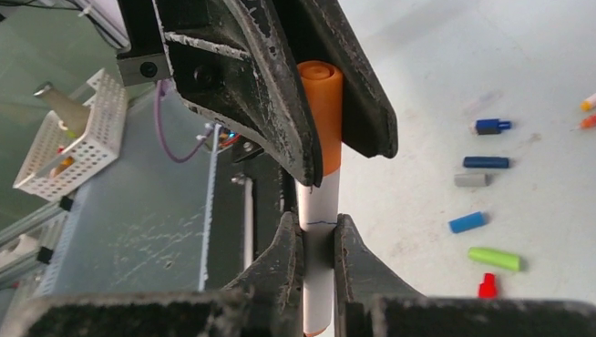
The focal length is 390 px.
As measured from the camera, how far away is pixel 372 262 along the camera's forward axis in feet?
0.31

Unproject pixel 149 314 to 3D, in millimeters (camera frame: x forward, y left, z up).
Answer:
(35, 13, -13)

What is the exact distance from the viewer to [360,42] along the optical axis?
2.036 feet

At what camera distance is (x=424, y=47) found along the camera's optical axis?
0.53m

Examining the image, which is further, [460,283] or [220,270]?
[220,270]

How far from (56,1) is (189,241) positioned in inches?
22.90

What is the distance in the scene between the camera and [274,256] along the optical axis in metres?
0.10

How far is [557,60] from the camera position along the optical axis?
40.2 centimetres

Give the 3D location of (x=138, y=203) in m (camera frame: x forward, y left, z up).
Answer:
(0.696, 0.274, -0.061)

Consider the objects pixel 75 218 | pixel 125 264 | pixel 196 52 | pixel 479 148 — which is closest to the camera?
pixel 196 52

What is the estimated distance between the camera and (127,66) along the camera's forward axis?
14.7cm

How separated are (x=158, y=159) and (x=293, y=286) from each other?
0.72 meters

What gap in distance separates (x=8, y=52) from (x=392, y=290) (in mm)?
1452

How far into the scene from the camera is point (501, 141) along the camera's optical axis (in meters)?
0.38

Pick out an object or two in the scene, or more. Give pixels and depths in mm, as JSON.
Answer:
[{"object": "white pen barrel", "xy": [319, 293], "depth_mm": 138}, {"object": "table", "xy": [526, 65], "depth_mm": 421}]

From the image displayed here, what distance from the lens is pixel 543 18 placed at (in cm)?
44.5

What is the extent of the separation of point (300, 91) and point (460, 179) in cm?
33.2
